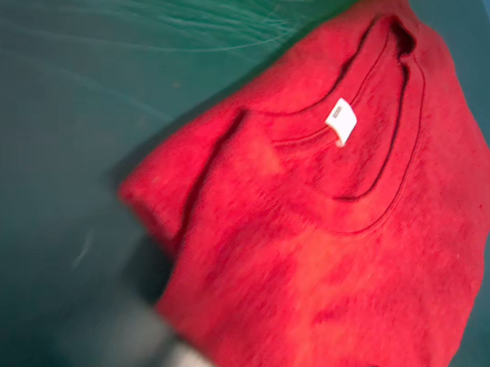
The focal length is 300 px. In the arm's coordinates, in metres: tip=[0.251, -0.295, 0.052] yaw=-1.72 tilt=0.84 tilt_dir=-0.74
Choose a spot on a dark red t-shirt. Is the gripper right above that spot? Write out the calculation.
Dark red t-shirt: pixel (324, 244)
Going straight down, the gripper lands at: (196, 342)
Offset right in the image ≈ 0.070 m
Offset up in the image ≈ 0.038 m
Image right, in the arm's axes = (cos(yaw), sin(yaw)) = (cos(-1.72), sin(-1.72)) = (-0.149, -0.989)
Image up, in the arm's axes = (-sin(yaw), cos(yaw)) = (0.989, -0.149)
Move = offset right * image right + offset up * image up = 0.070 * (-0.149, -0.989) + 0.038 * (0.989, -0.149) = (0.027, -0.075) m
Goal = tip + move = (0.251, -0.295) + (0.027, -0.075) = (0.278, -0.370) m
Distance to move = sqrt(0.027^2 + (-0.075)^2) = 0.080 m
Lined up (within 0.02 m)? 0.080 >= 0.02, so no
